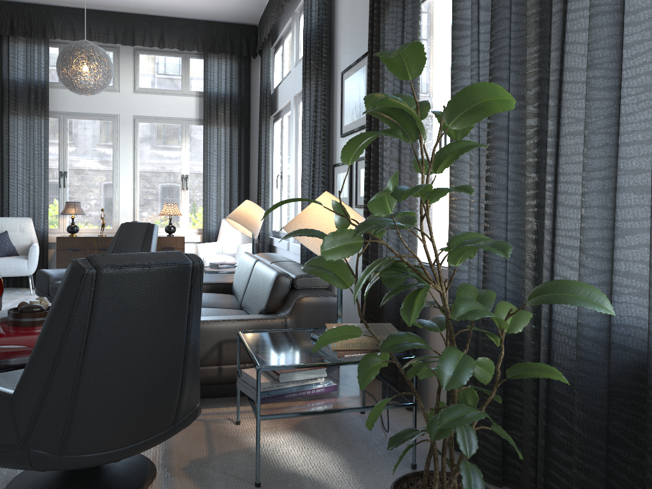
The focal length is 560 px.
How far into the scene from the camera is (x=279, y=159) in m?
6.74

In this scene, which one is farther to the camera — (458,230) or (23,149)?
(23,149)

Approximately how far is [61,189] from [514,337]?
623 centimetres

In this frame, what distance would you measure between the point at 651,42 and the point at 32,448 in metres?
1.91

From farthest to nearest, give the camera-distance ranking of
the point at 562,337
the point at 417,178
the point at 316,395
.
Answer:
1. the point at 417,178
2. the point at 316,395
3. the point at 562,337

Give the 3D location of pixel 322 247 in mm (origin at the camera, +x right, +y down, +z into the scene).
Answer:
(-9, 62, 1375)

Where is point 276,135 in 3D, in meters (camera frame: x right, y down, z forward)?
(-0.60, -1.06, 6.91)

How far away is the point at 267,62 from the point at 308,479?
543 cm

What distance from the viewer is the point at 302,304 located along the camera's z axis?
2670mm

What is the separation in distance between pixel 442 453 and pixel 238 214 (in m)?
3.48

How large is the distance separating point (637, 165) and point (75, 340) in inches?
59.2

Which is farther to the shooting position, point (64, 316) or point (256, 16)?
point (256, 16)

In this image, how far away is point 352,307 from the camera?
150 inches

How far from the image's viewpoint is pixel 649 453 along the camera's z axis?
136 centimetres

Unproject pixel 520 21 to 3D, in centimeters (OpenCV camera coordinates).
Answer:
(65, -67, 187)

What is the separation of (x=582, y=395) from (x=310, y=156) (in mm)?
3214

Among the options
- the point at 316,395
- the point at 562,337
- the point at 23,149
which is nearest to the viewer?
the point at 562,337

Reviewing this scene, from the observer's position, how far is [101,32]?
667 cm

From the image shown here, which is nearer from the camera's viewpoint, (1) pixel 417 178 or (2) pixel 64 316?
(2) pixel 64 316

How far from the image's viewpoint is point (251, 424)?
97.2 inches

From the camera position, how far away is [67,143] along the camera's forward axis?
22.2 ft

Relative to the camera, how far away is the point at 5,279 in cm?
653

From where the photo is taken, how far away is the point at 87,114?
6830 mm
